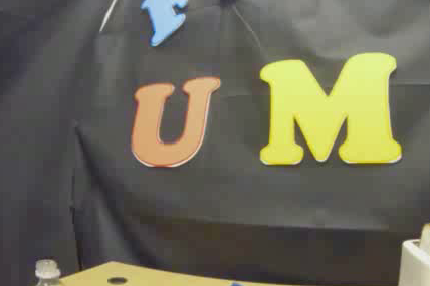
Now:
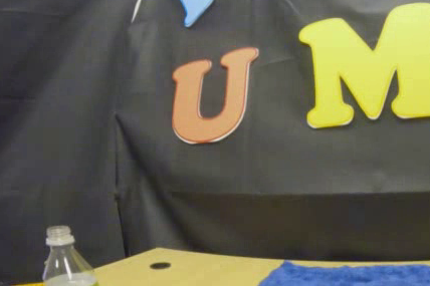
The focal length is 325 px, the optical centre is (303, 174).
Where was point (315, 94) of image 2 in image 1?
[270, 132]
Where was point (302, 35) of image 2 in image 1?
[264, 73]
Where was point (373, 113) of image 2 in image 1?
[321, 156]
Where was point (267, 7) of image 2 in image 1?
[234, 38]
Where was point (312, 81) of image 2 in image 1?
[268, 120]
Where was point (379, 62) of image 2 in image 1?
[331, 108]
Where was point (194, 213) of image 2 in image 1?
[147, 231]
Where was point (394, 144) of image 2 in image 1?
[337, 184]
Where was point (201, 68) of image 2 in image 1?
[163, 92]
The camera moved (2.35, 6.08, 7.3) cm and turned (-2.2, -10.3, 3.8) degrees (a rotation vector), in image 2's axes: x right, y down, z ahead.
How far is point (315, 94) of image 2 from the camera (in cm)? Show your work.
Match in image 1: (270, 132)
Lens distortion: too large to triangulate
Estimated depth ≈ 74.6 cm
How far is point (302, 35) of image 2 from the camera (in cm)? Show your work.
Match in image 1: (264, 73)
Lens distortion: too large to triangulate
Estimated depth ≈ 76.9 cm
